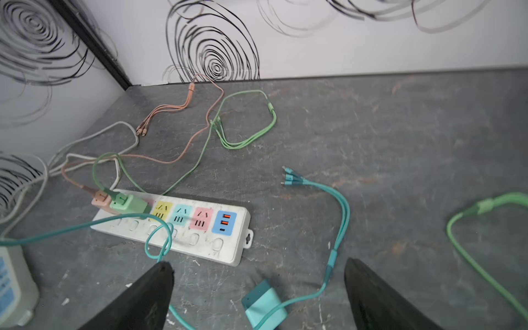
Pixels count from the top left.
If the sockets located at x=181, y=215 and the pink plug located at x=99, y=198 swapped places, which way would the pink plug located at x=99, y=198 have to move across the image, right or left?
right
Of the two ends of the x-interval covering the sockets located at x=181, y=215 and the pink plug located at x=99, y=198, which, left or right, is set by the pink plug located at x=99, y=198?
left
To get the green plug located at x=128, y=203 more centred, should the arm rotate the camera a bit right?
no
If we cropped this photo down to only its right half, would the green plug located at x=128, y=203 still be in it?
no
